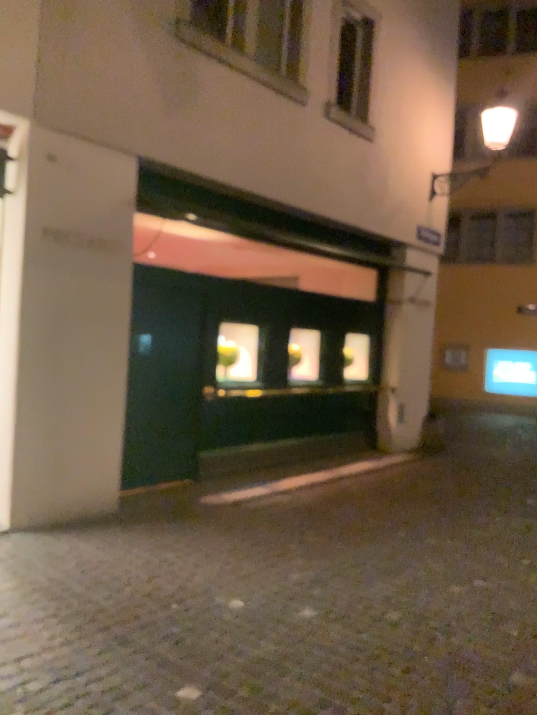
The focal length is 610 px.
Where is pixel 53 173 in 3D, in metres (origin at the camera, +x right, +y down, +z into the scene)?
(-1.71, -1.41, 4.84)

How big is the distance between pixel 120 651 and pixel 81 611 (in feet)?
1.68

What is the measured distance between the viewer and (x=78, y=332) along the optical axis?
4.88 metres

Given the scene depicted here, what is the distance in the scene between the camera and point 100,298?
500cm

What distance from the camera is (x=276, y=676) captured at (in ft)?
9.19

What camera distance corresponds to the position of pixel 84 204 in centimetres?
491

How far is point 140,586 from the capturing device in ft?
12.4

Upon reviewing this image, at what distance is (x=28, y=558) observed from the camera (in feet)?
13.4

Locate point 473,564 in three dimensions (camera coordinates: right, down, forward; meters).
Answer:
(1.47, 1.54, 4.34)

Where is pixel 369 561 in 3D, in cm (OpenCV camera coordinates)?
(73, 152, 434)

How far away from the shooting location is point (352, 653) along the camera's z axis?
3023mm

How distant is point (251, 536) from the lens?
4.82 metres

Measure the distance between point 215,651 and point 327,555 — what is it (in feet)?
5.19

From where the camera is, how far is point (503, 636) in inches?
130
